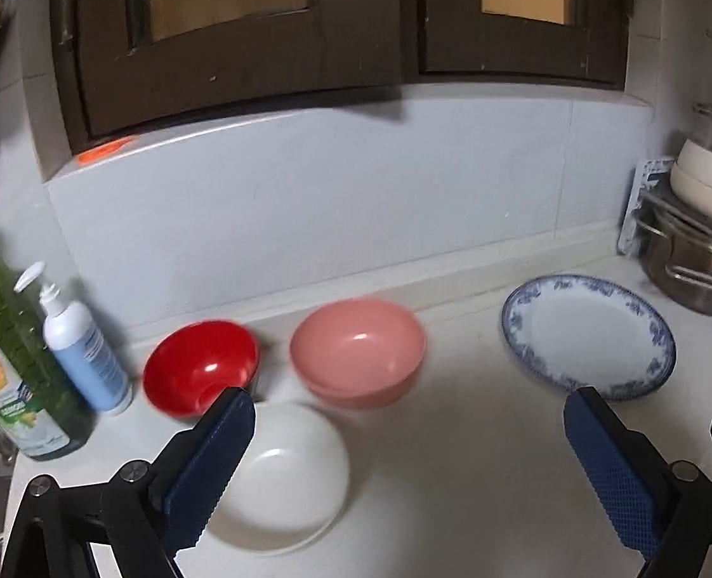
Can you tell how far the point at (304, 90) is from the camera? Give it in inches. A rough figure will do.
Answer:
11 inches
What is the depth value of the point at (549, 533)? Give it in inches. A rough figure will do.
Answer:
8 inches
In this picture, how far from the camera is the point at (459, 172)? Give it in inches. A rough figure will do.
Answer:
15 inches
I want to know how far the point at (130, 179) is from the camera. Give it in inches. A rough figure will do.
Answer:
12 inches
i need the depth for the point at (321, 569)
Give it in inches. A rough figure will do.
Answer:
9 inches
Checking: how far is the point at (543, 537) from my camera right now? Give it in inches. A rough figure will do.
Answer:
8 inches
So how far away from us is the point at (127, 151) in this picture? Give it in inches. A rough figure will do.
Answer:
11 inches
